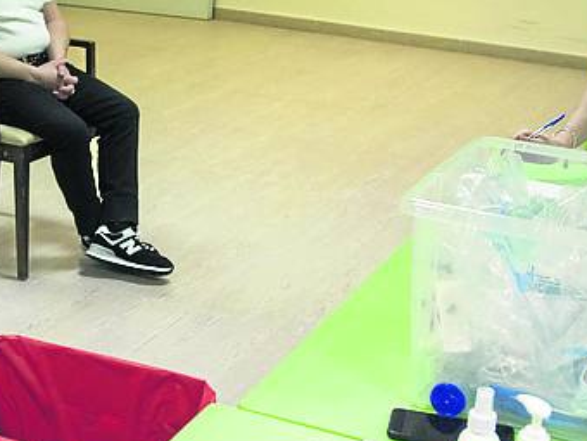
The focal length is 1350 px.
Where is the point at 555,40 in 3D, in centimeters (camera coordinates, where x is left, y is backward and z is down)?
(-131, -700, -91)

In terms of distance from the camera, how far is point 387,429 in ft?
5.44

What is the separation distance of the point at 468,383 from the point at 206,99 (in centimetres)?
424

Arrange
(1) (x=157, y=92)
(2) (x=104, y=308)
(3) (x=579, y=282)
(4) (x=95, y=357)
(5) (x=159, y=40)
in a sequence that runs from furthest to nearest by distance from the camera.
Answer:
(5) (x=159, y=40)
(1) (x=157, y=92)
(2) (x=104, y=308)
(4) (x=95, y=357)
(3) (x=579, y=282)

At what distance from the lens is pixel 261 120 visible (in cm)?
556

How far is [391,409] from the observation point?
5.62ft

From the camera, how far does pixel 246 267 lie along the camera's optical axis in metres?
3.97

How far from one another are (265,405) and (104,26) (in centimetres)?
577

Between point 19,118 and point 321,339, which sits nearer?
point 321,339

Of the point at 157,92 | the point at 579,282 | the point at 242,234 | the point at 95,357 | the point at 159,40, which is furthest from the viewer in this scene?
the point at 159,40

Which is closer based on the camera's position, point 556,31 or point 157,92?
point 157,92

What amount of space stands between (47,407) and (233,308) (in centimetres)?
176

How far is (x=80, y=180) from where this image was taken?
3.79 metres

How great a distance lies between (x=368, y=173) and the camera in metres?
4.95

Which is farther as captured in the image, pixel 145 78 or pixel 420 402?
pixel 145 78

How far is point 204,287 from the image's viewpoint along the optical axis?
12.5 feet

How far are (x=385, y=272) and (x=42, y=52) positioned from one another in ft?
6.75

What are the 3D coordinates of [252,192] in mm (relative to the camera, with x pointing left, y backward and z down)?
(140, -4625, -94)

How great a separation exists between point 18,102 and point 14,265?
19.0 inches

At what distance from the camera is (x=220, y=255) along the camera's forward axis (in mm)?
4048

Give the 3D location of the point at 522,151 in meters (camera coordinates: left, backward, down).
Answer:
(-0.33, -2.02, -0.10)

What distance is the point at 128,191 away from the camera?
12.7 feet

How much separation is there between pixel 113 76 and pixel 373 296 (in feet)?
14.0
